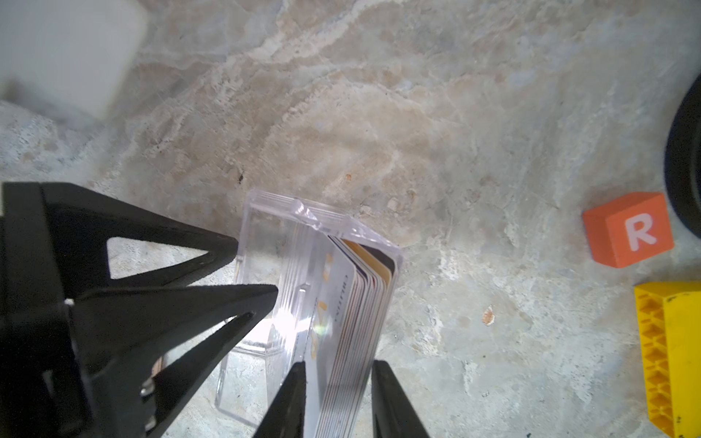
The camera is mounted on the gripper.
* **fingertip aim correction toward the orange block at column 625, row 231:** right by 16 cm / up by 3 cm
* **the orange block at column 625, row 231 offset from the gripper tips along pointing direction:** 6 cm
